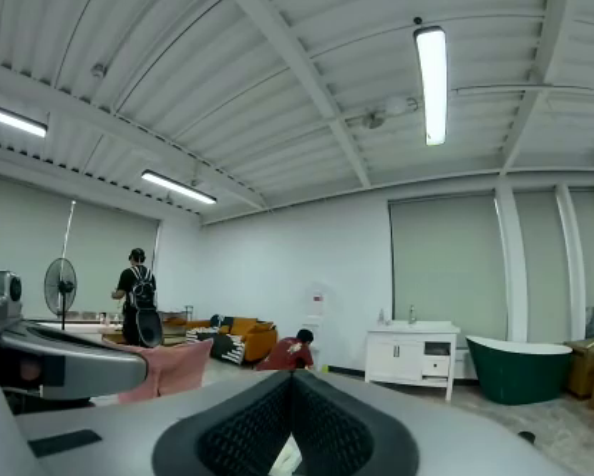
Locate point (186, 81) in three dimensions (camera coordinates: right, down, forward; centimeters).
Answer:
(-96.2, -142.5, 162.2)

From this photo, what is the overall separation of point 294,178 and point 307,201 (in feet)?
1.88

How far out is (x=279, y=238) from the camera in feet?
12.75

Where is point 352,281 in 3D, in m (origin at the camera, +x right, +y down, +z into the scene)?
(0.821, 0.630, 3.075)

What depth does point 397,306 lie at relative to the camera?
2784mm

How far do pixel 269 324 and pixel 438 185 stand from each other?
11.135ft

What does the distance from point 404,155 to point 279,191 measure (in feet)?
6.80

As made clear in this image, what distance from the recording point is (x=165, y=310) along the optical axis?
13.113 feet

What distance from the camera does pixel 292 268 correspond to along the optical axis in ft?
11.80

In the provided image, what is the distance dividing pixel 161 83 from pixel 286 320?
3.48 meters

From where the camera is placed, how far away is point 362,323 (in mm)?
2819

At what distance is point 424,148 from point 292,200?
214.3 cm

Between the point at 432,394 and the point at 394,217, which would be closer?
the point at 432,394

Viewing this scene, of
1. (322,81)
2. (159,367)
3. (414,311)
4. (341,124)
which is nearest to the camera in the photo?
(159,367)

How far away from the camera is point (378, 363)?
2.14m

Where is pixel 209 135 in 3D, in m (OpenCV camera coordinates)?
(-1.018, -1.228, 2.381)

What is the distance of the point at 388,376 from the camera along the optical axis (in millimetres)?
2048

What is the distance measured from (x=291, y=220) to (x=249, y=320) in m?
1.93

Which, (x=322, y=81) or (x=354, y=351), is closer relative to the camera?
(x=322, y=81)

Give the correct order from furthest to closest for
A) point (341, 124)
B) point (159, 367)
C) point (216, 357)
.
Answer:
point (216, 357)
point (341, 124)
point (159, 367)

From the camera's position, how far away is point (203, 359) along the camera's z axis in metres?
1.13

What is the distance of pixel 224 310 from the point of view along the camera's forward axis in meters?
4.11

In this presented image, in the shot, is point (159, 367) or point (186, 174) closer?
point (159, 367)
